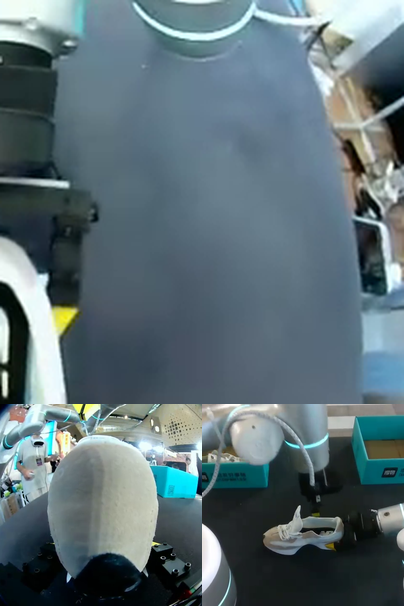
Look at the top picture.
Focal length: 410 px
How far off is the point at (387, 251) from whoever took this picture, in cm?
112.9cm.

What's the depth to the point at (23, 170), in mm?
168mm.

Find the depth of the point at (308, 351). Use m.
0.372m.

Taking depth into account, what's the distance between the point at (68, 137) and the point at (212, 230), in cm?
14.6cm.

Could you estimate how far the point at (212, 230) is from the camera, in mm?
362mm.

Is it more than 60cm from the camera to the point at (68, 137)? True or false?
False.

